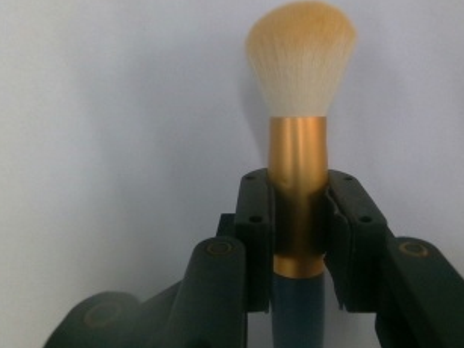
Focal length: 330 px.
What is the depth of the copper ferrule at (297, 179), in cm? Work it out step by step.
Real span ≈ 4.0 cm
Edge pixels: (297, 117), (297, 277)
Apparent span = 277 - 117 = 160 px
Depth = focal length * real span / apparent span = 330 * 4.0 / 160 = 8.2 cm
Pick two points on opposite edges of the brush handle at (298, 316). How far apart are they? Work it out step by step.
Real span ≈ 1.4 cm
Edge pixels: (272, 316), (322, 316)
Apparent span = 322 - 272 = 50 px
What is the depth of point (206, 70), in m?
0.120
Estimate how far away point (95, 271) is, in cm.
12.5
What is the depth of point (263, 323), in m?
0.121
